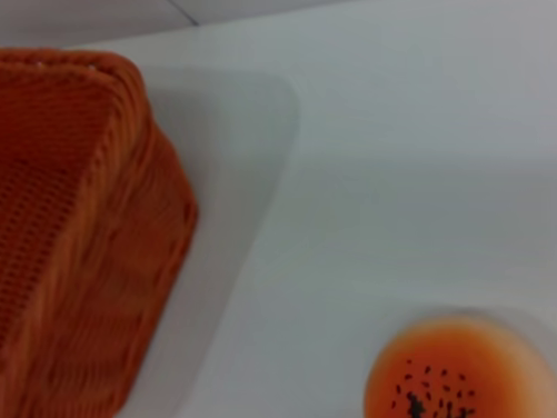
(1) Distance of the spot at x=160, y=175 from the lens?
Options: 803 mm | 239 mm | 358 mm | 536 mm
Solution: 358 mm
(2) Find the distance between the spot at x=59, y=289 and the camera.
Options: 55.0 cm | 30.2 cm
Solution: 30.2 cm
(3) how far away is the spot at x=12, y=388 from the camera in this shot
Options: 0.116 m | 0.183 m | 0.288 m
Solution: 0.288 m
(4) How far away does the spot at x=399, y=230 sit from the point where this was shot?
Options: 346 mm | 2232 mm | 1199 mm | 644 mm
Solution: 346 mm
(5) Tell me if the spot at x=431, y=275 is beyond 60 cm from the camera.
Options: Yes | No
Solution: No
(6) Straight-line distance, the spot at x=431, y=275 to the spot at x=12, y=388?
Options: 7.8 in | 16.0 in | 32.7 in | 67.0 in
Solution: 7.8 in
